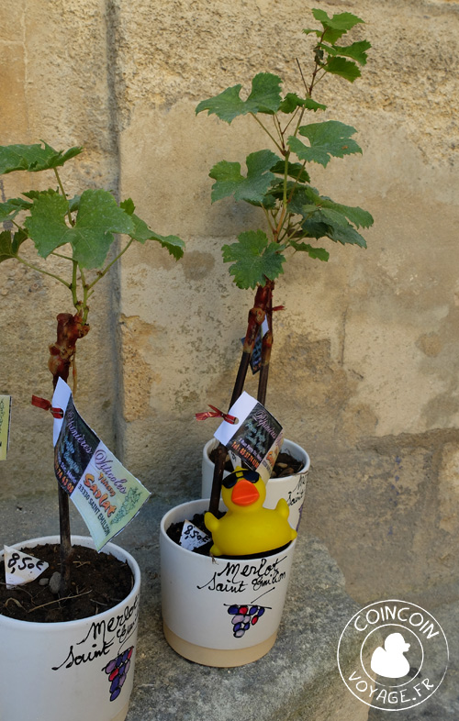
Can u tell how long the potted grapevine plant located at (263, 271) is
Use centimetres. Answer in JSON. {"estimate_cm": 61.0}
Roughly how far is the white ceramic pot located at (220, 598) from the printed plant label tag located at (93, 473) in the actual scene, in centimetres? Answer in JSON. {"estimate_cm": 19.4}
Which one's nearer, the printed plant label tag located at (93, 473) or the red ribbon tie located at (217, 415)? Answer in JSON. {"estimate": "printed plant label tag"}
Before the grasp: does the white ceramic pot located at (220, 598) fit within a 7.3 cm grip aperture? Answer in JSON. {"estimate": false}
